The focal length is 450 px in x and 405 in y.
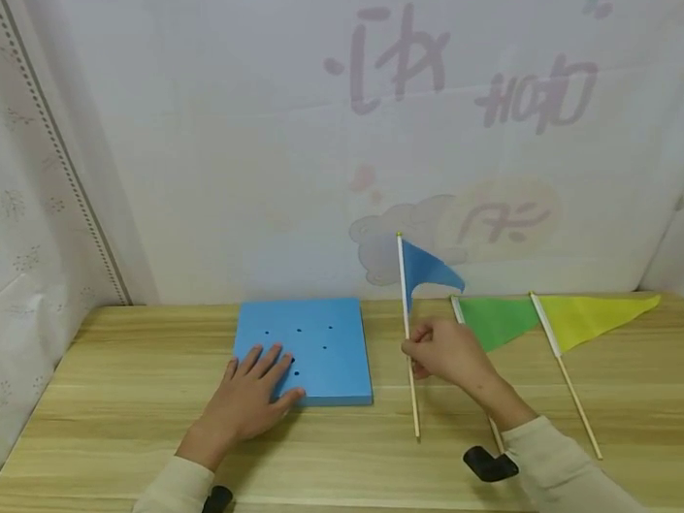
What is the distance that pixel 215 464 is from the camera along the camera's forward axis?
1.546 feet

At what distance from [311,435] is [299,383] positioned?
7.5cm

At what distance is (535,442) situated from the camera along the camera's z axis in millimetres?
457

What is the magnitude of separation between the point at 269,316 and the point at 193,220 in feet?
0.700

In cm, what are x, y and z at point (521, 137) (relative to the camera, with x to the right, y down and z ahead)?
(22.8, -17.0, 63.0)

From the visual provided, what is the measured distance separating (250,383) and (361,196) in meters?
0.315

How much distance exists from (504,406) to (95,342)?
0.621 meters

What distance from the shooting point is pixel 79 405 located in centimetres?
61.3

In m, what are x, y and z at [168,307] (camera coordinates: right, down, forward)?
(-0.312, 0.104, 0.780)

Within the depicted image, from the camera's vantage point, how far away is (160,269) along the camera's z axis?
717 mm

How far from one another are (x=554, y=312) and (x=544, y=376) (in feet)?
0.446

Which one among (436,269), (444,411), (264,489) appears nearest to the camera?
(264,489)

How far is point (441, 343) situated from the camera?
0.547m

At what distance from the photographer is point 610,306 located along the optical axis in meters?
0.784

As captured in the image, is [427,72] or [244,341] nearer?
[427,72]

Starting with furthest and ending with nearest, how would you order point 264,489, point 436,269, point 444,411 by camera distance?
point 436,269
point 444,411
point 264,489

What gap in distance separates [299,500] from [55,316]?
0.463 meters

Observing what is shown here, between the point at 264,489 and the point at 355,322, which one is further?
the point at 355,322

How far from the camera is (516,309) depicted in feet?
2.590

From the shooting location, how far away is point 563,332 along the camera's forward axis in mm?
743

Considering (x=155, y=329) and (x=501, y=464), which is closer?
(x=501, y=464)

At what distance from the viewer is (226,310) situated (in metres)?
0.771

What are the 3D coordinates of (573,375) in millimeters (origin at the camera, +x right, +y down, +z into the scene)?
(315, 183, 684)
